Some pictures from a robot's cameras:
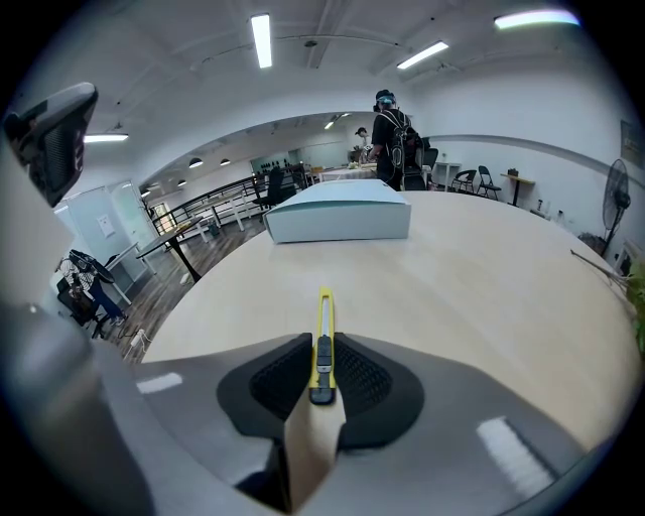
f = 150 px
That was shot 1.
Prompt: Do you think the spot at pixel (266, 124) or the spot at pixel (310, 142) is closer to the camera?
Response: The spot at pixel (266, 124).

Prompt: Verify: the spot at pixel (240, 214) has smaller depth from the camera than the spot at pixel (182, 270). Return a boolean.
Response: False

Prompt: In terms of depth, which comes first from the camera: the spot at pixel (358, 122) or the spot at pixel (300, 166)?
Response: The spot at pixel (300, 166).

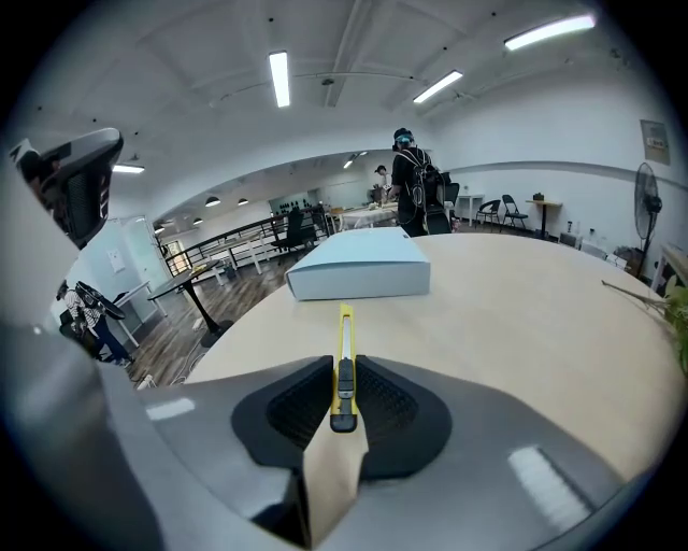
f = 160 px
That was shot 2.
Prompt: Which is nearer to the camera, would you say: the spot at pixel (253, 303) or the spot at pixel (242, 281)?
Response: The spot at pixel (253, 303).

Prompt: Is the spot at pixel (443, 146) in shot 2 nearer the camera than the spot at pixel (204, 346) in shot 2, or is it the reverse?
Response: The spot at pixel (204, 346) in shot 2.

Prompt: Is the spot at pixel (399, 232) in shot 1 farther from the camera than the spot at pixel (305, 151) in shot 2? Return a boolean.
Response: False

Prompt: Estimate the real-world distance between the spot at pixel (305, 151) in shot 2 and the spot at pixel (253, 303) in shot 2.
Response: 3.50 meters.

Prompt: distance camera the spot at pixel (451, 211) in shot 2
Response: 1.86 meters.

